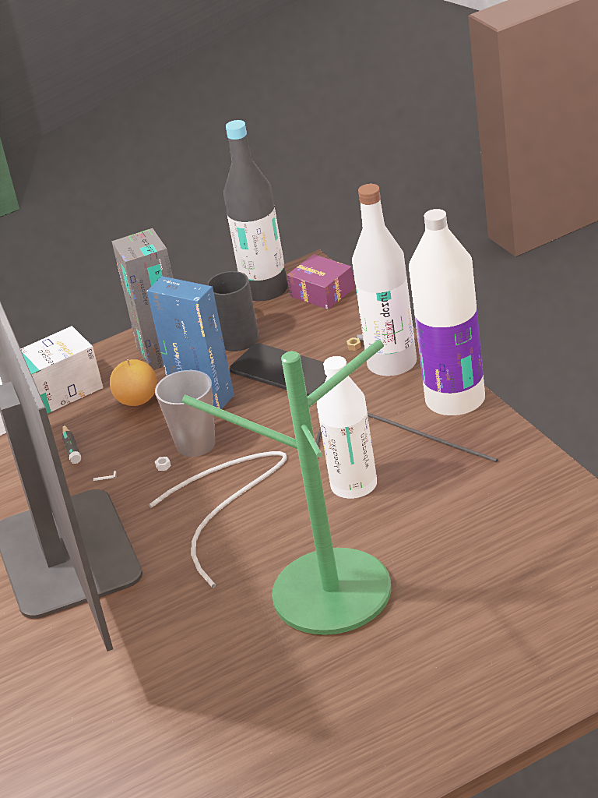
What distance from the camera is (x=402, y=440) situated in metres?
2.554

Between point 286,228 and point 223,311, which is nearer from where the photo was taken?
point 223,311

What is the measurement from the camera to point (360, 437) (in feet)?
7.915

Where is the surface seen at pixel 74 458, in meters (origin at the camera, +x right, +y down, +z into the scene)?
(-0.328, 0.087, 2.611)

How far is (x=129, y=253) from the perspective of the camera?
2679mm

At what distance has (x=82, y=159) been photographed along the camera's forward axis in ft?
17.150

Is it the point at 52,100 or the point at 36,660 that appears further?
the point at 52,100

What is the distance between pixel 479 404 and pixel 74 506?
0.599 m

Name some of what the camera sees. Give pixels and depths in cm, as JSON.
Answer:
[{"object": "nut", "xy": [163, 464], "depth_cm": 257.2}]

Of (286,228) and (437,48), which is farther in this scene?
(437,48)

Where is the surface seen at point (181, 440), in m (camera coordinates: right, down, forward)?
(-0.170, 0.060, 2.574)

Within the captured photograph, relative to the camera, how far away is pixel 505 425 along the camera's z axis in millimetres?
2549

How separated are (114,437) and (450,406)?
1.640 ft

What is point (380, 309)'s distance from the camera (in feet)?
8.572

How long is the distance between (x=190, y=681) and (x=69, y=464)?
50.8cm

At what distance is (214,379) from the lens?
264.0 centimetres

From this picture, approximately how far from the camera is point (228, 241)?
4.740 metres

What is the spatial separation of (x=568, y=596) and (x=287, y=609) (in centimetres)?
35.6
